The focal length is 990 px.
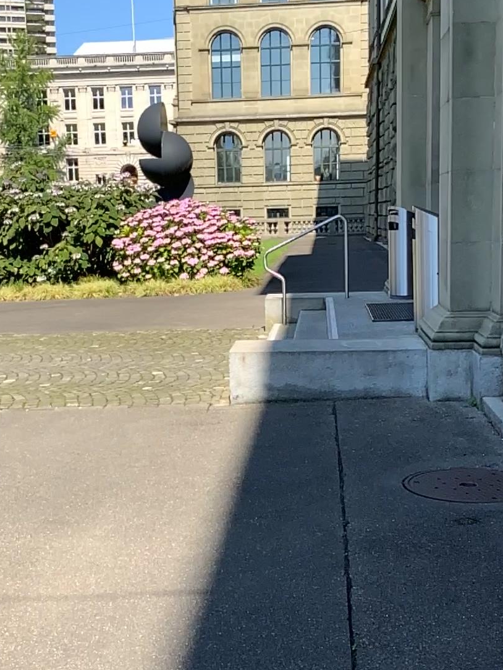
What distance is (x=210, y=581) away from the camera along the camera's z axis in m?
3.99

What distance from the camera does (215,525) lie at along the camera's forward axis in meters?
4.67

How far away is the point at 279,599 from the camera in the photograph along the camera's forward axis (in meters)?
3.76

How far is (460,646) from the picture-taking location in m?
3.30

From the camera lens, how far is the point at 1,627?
357 centimetres

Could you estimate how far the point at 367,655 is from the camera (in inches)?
129
